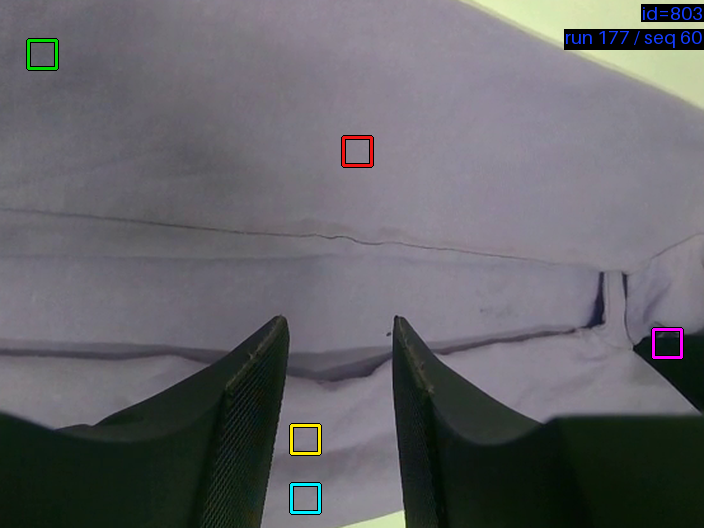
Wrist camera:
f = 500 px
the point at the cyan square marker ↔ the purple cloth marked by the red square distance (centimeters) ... 17
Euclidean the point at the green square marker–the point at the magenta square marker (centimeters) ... 39
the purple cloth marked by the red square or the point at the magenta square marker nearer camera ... purple cloth marked by the red square
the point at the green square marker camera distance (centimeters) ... 14
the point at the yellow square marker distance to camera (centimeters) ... 23
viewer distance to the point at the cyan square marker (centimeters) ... 25
